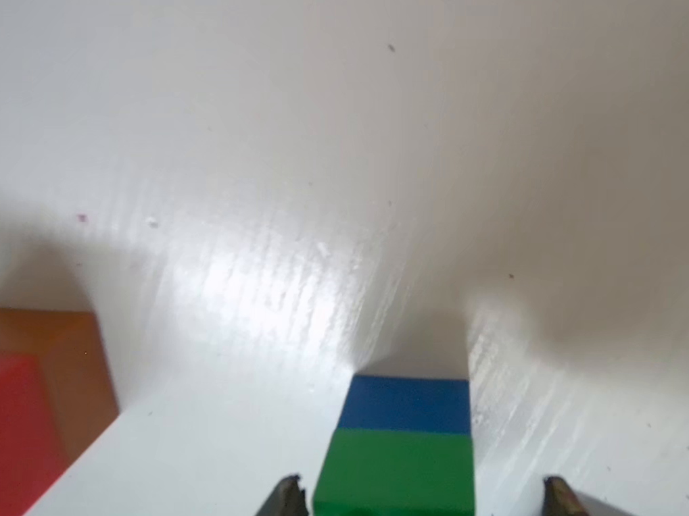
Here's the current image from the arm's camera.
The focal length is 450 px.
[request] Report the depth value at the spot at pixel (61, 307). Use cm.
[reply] I'd say 12.9 cm.
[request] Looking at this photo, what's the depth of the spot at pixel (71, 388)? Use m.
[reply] The depth is 0.122 m.
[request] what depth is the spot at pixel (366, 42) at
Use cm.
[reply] It's 9.4 cm away.
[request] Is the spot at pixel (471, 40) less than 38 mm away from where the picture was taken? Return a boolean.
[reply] False
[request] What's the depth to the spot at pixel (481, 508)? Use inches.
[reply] The depth is 5.1 in.
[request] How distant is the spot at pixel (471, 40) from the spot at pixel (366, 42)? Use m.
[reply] Somewhere around 0.022 m.
